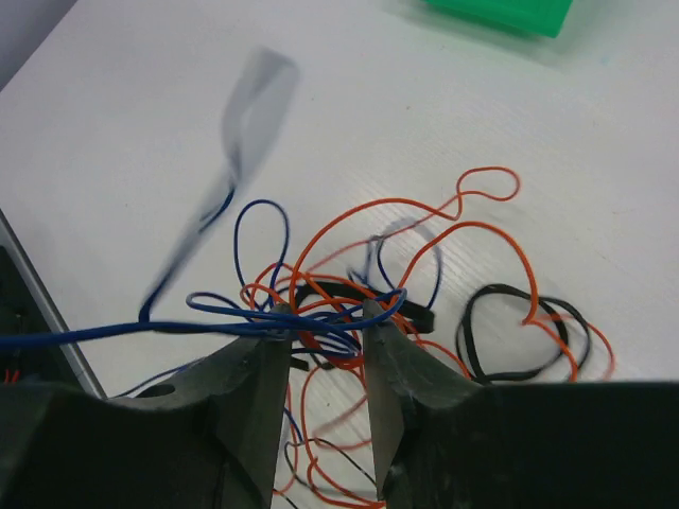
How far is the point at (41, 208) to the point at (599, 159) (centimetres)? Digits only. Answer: 45.9
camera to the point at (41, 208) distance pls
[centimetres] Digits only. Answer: 39.0
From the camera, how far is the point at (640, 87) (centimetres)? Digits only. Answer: 25.0
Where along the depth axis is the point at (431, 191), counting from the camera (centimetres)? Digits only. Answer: 27.6
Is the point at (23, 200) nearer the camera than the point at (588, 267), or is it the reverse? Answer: point at (588, 267)
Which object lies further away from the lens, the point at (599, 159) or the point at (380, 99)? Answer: point at (380, 99)
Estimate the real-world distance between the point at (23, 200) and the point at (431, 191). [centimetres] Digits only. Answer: 38.7
